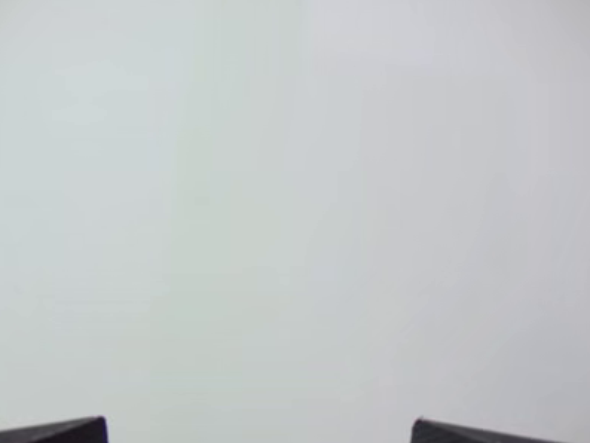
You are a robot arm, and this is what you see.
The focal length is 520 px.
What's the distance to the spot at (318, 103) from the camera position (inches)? Depth: 23.4 inches.
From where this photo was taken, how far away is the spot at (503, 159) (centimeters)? It's roughly 57.4 centimeters from the lens.
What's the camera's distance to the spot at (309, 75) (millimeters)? Looks like 601 millimeters.
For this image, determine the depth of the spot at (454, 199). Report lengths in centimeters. Roughly 56.7 centimeters.
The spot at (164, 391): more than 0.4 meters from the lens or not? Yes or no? Yes
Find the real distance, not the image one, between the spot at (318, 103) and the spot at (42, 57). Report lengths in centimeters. 38.5 centimeters or so.
